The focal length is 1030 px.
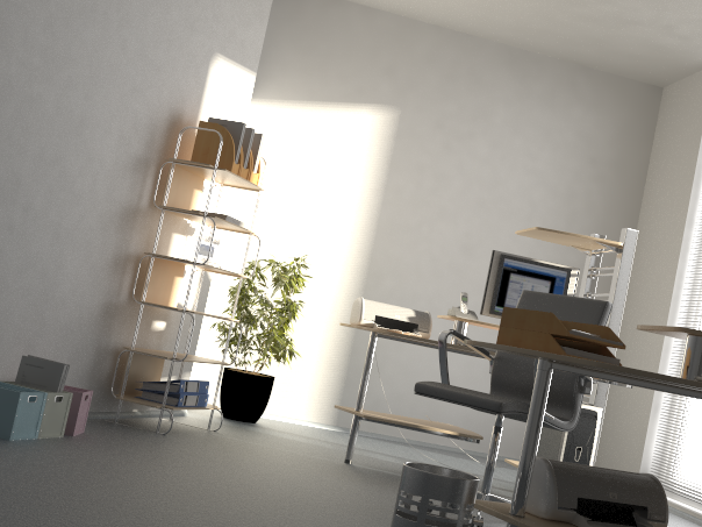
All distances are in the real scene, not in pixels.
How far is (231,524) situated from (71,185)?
6.97ft

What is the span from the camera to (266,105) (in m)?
7.26

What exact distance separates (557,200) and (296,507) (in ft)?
14.0

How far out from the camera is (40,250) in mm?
4743

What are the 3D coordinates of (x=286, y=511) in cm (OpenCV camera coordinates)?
(-23, 90, 378)

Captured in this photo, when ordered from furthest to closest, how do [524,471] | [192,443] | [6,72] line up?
[192,443] > [6,72] > [524,471]

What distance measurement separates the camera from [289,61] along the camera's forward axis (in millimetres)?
7297

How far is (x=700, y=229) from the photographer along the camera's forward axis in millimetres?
6862

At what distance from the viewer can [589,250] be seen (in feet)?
20.0

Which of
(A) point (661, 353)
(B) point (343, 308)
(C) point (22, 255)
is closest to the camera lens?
(C) point (22, 255)

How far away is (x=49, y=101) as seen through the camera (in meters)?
4.62

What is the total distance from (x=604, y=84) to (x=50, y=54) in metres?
4.45

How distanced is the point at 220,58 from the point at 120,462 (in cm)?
268

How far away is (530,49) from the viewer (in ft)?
24.7

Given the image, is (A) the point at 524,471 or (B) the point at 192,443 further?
(B) the point at 192,443

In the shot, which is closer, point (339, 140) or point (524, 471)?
point (524, 471)

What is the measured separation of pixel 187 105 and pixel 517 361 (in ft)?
7.78

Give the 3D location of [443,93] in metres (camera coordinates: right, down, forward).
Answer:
(0.67, -1.23, 7.46)

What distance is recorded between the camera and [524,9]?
6730 millimetres

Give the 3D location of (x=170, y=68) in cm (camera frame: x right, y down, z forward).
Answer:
(-94, -102, 550)

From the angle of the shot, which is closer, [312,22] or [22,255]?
[22,255]

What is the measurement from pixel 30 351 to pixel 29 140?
3.17ft

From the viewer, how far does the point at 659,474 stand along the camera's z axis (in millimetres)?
6582
